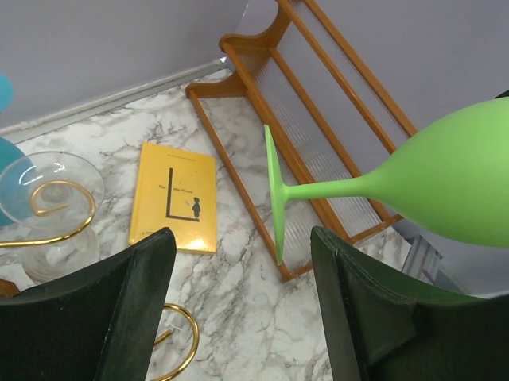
<question>A person stands in front of the camera, facing it. Which of their hands, right or left, is farther from the gold hook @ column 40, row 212?
1) left
2) right</question>
<answer>1)</answer>
<question>If the marble and the gold hook were towed in a line straight toward the camera, would the gold hook be in front?
1) no
2) yes</question>
<answer>2)</answer>
<question>To get the gold hook farther from the gripper, should someone slide it right or left in the camera image?
1) right
2) left</question>
<answer>2)</answer>
<question>In 'the marble is ___ the camera than the gold hook', which phrase, farther from or closer to, would make the sentence right?
1) farther from
2) closer to</question>
<answer>1)</answer>
